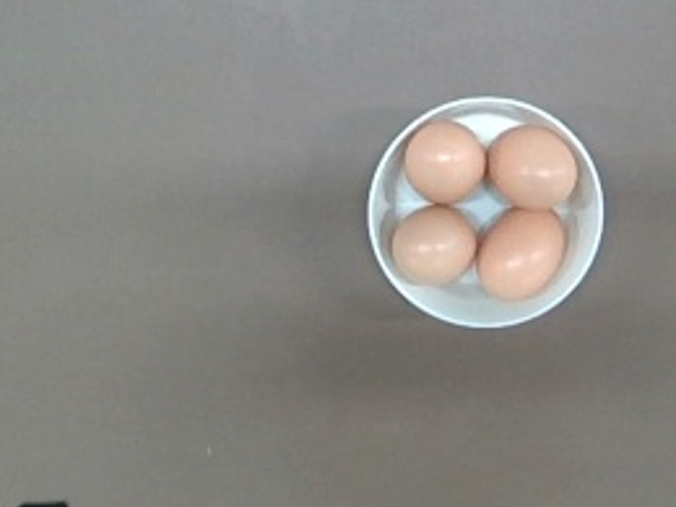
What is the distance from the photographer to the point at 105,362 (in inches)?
23.44

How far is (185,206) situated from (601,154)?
23.3 cm

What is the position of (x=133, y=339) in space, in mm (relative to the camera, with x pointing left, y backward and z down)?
(114, -591, 47)

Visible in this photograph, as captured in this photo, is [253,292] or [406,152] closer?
[406,152]

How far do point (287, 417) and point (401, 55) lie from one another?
217 mm

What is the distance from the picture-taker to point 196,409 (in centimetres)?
59.8

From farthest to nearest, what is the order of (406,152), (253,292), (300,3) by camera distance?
(253,292)
(300,3)
(406,152)

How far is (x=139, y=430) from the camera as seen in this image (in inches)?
23.77

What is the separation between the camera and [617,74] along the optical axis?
53.4cm

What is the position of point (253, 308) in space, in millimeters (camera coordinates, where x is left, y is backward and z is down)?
(46, -581, 30)

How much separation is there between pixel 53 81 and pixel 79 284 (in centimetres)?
11.4

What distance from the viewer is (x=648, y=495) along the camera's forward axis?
0.591 meters

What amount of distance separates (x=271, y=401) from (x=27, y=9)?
25.6cm

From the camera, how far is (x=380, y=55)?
0.542m

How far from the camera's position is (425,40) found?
53.8 cm

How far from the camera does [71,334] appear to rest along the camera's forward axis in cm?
59.3

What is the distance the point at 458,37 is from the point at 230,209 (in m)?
0.158

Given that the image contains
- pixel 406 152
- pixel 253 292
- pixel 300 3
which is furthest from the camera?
pixel 253 292

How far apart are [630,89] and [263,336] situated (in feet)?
0.814

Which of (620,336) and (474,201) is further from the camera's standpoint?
(620,336)

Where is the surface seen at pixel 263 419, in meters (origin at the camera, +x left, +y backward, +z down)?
(0.041, -0.597, 0.095)

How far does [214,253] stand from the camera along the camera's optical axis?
57.5 centimetres

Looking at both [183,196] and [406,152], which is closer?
[406,152]
